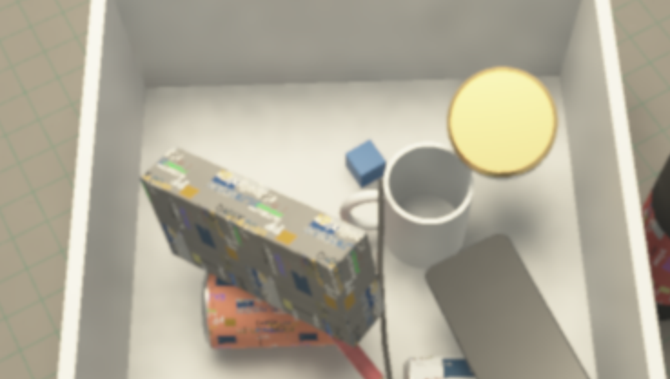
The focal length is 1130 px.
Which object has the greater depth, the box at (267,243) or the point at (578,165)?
the point at (578,165)

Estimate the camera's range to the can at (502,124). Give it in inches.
about 33.6 in

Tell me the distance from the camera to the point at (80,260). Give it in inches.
about 31.0 in

